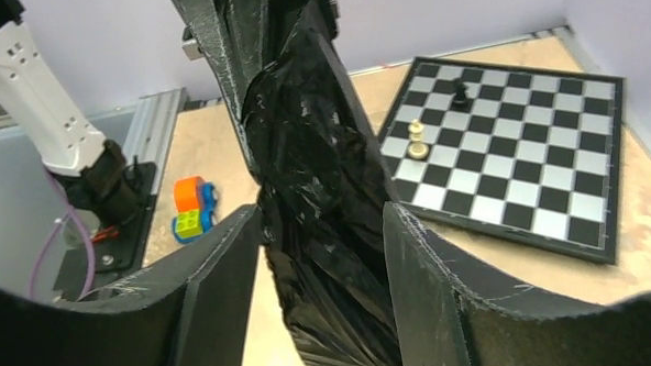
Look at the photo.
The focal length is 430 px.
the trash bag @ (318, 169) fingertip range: 1.7 cm
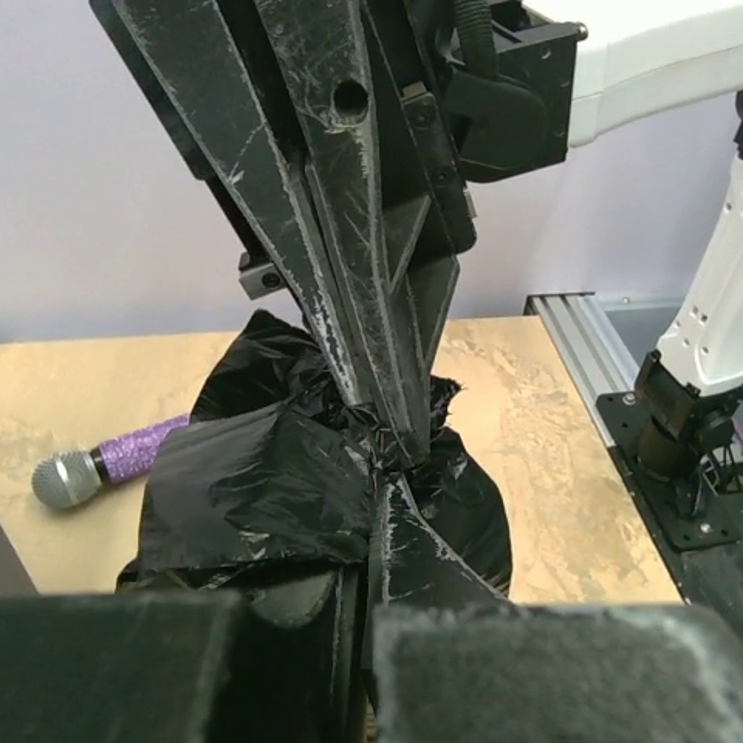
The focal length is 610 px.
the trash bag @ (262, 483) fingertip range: 4.6 cm
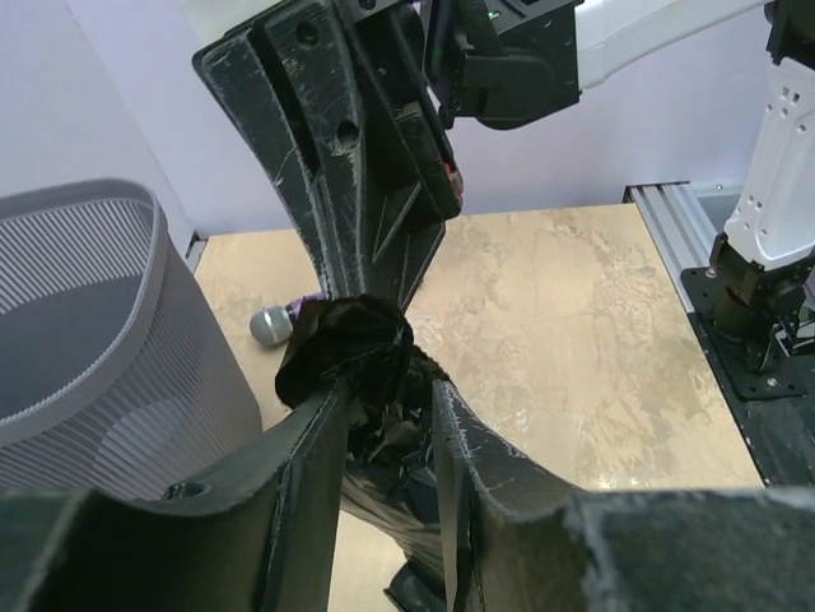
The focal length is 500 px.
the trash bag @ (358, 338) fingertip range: 1.8 cm
